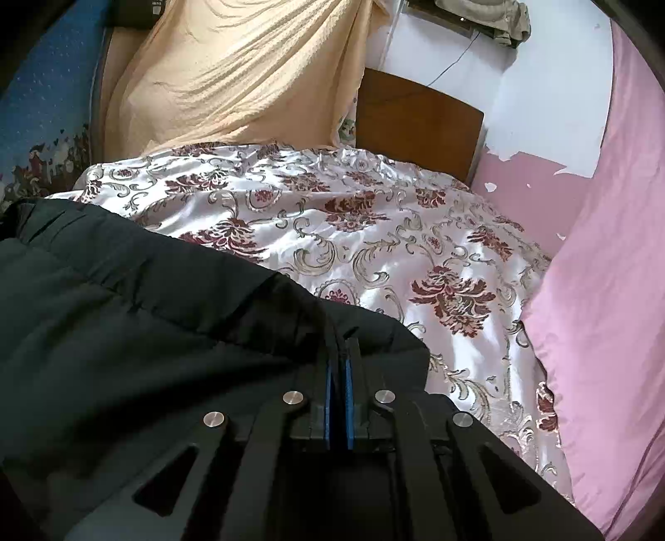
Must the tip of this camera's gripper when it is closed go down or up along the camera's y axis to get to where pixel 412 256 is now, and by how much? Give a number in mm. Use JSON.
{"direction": "up", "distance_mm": 83}

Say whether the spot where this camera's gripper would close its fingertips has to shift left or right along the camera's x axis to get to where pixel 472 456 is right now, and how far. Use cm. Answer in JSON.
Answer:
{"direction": "right", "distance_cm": 3.5}

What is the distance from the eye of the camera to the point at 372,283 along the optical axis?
37.3 centimetres

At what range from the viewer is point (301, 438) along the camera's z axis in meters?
0.06

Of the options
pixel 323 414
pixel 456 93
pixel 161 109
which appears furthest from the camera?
pixel 456 93

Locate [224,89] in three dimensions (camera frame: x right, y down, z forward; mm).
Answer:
(-435, -770, 738)

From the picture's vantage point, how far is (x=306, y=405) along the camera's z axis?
7.4cm

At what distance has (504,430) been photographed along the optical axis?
0.19m

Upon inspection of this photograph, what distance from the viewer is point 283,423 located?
0.210 ft

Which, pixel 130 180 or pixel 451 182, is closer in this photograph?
pixel 130 180

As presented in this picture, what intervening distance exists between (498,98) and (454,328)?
1.54m

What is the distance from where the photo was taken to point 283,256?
0.35 metres

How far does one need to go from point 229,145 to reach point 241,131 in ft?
0.31

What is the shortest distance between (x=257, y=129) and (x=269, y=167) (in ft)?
0.87

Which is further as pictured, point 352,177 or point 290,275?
point 352,177

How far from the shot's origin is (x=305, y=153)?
3.075ft

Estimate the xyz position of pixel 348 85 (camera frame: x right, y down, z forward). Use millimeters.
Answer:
(75, -986, 1001)

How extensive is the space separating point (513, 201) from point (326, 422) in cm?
122.9

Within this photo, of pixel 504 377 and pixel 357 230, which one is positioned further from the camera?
pixel 357 230

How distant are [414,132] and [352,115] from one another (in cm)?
34.3

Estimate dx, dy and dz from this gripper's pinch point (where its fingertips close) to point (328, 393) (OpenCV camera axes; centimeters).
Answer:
(-0.3, 0.0, -5.0)

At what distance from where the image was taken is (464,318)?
1.132ft

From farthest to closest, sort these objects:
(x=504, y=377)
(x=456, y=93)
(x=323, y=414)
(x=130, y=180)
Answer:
(x=456, y=93) > (x=130, y=180) > (x=504, y=377) > (x=323, y=414)

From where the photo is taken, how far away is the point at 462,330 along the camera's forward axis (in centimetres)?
32.4

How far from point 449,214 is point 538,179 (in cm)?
52.8

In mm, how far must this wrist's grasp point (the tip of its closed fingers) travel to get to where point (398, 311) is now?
231

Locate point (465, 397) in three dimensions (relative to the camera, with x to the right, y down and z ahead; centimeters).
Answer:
(14.6, 12.6, 23.5)
